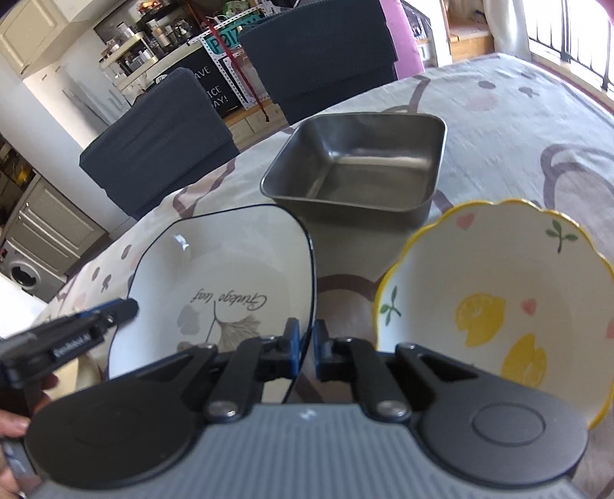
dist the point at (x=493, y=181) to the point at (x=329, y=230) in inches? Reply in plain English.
Going straight from the point at (x=493, y=181) to the point at (x=329, y=230) covers 6.0 inches.

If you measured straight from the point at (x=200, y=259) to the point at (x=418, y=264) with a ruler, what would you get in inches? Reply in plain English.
The segment joining the point at (x=200, y=259) and the point at (x=418, y=264) has a length of 5.9 inches.

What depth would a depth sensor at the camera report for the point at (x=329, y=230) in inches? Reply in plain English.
The point at (x=329, y=230) lies at roughly 9.3 inches from the camera.

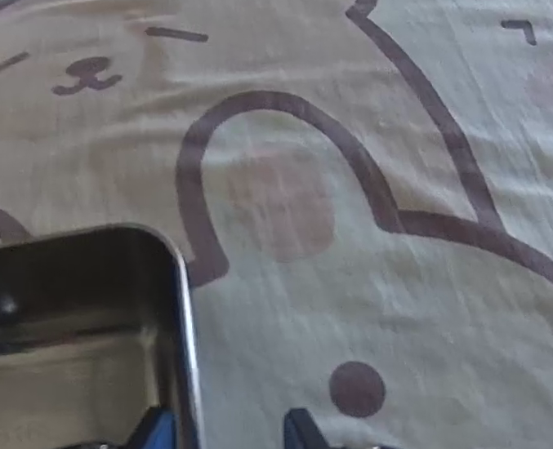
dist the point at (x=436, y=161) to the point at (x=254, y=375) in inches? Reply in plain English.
Going straight from the point at (x=436, y=161) to the point at (x=254, y=375) covers 5.1 inches.

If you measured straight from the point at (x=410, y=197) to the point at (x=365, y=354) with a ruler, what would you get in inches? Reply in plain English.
The segment joining the point at (x=410, y=197) and the point at (x=365, y=354) has a length of 2.9 inches.

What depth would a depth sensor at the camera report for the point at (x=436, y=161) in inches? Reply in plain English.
The point at (x=436, y=161) lies at roughly 10.6 inches from the camera.

